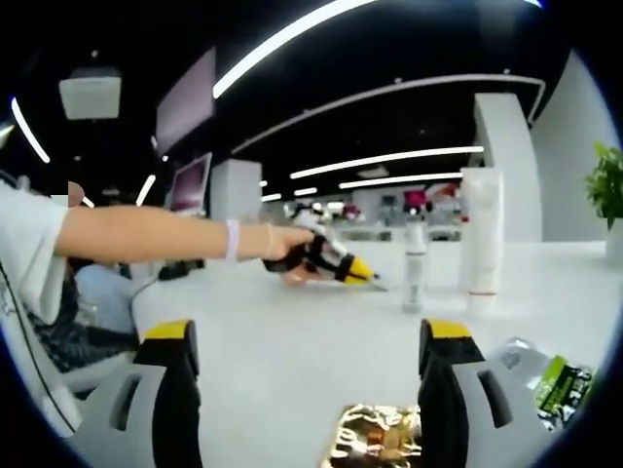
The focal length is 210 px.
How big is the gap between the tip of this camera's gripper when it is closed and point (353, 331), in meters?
0.118

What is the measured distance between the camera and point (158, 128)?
0.828 metres

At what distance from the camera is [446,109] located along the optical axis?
2.402 m

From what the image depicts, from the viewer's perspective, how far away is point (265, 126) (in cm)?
354.7

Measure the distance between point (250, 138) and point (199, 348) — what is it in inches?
170.04

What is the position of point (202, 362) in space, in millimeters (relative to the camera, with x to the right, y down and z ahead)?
(-104, 126, 153)

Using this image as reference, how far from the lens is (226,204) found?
14.598 ft

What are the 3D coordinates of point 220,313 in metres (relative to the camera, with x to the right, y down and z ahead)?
(-0.134, 0.122, 0.274)

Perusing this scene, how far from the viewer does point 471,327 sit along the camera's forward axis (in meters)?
0.170

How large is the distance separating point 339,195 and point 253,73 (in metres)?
4.130

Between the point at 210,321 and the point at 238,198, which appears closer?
the point at 210,321

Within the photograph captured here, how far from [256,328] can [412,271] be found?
0.700 ft

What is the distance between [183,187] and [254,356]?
863mm

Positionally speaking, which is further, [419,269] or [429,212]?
[429,212]

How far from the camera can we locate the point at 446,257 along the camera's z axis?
0.552m

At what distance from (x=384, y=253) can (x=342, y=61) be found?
2.463m

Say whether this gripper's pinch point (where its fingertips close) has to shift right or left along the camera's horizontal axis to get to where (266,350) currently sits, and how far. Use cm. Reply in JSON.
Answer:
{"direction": "left", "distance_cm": 5.7}

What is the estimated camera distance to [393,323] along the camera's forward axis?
0.226 m

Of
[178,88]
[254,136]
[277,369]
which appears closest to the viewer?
[277,369]

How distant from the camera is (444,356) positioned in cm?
6.1

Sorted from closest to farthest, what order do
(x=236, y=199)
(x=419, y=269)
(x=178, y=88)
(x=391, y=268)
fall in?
(x=419, y=269)
(x=391, y=268)
(x=178, y=88)
(x=236, y=199)

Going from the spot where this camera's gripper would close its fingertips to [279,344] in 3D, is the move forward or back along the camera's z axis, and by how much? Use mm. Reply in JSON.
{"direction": "forward", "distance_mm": 72}

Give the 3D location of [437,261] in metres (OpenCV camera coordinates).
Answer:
(0.374, 0.086, 0.520)

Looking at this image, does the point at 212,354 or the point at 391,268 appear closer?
the point at 212,354

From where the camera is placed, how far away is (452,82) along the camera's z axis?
66.81 inches

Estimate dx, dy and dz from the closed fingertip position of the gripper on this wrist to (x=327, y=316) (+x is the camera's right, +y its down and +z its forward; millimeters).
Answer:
(13, 60, 141)

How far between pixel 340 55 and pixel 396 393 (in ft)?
9.175
